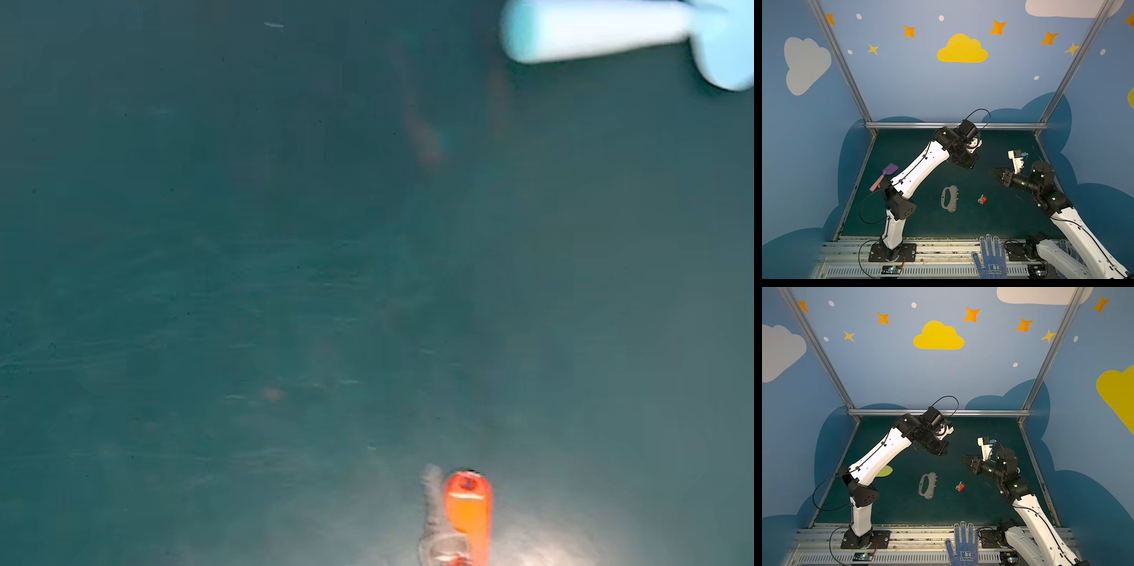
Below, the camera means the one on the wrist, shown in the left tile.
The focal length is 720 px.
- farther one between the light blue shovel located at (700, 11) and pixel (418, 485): the light blue shovel located at (700, 11)
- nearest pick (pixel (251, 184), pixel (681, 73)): pixel (251, 184)
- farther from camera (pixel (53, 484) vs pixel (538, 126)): pixel (538, 126)
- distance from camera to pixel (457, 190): 371 mm
